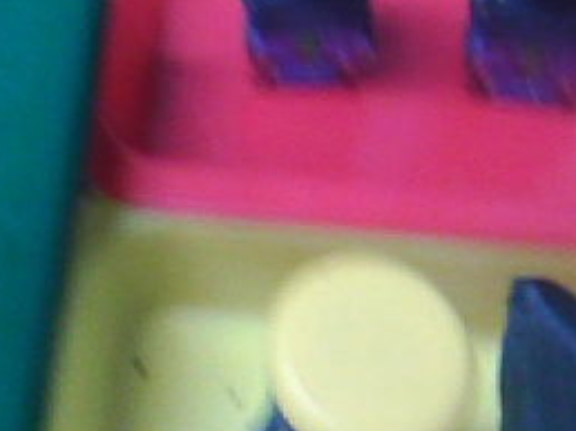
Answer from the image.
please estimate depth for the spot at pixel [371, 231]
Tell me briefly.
The spot at pixel [371, 231] lies at roughly 10.8 in from the camera.
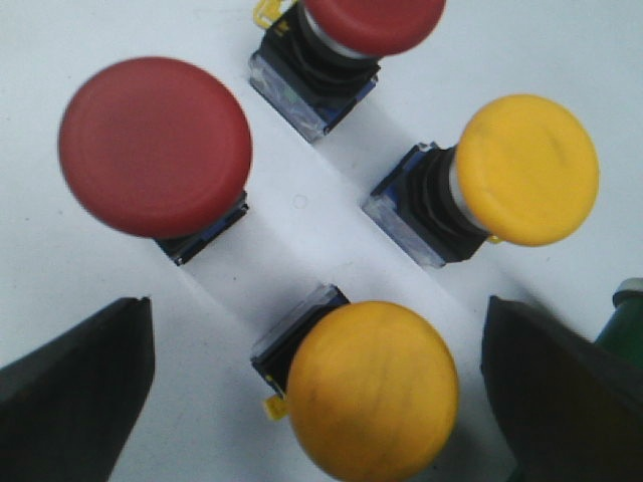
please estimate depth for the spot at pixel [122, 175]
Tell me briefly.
The spot at pixel [122, 175] lies at roughly 3.9 in from the camera.
